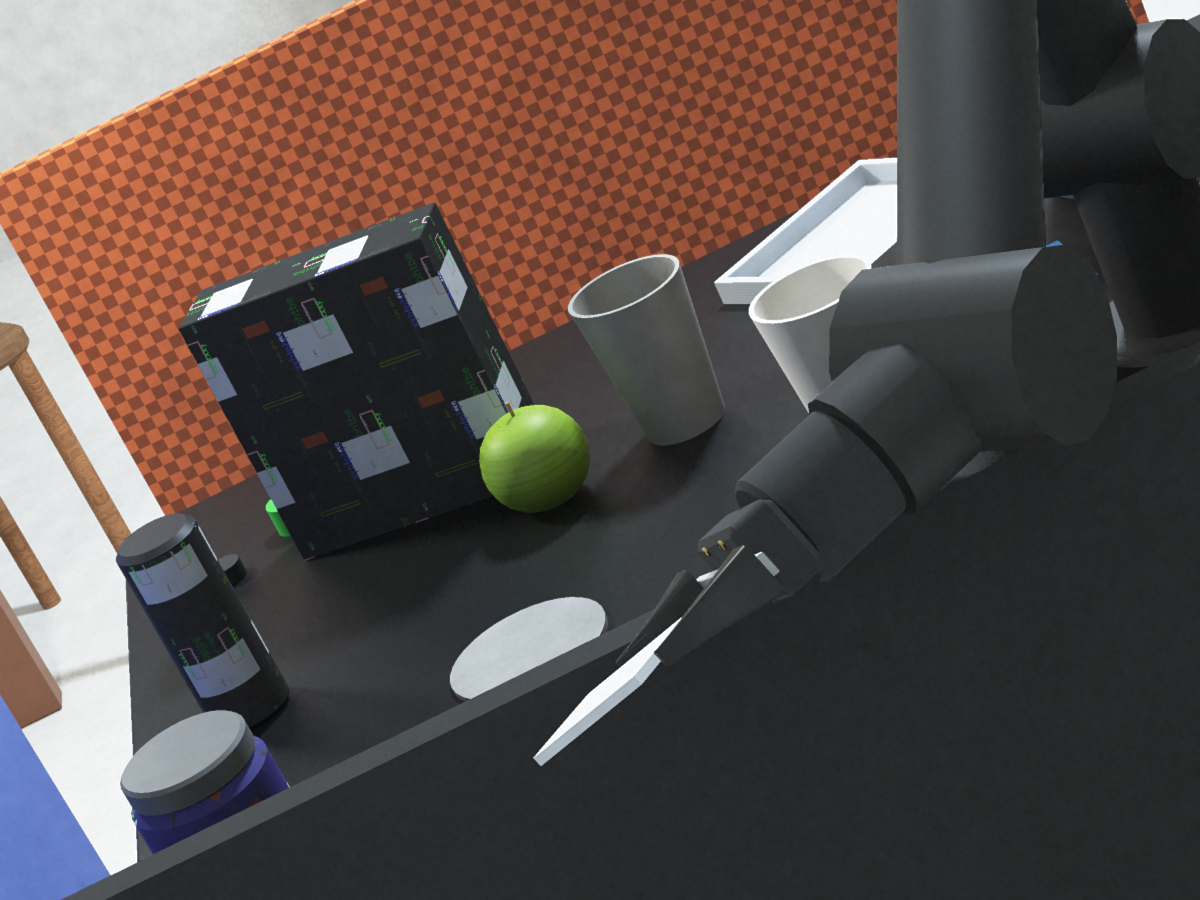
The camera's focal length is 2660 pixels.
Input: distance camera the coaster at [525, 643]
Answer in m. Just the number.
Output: 1.56
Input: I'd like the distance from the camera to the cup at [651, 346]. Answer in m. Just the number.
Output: 1.68
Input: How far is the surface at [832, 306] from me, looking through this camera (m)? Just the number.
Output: 1.55
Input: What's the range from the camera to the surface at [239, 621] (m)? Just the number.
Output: 1.60
